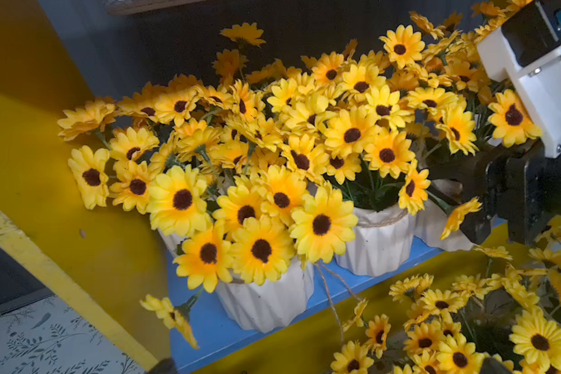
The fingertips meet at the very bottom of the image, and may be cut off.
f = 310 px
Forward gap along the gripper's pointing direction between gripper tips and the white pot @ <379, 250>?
158 mm more.
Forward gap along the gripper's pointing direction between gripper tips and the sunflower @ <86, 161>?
129 mm more.
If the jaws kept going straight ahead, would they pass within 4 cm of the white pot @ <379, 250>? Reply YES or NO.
NO
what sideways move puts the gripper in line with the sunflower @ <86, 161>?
Estimate: 159 mm to the left.
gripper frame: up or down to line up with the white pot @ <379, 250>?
It's down in the gripper's frame.
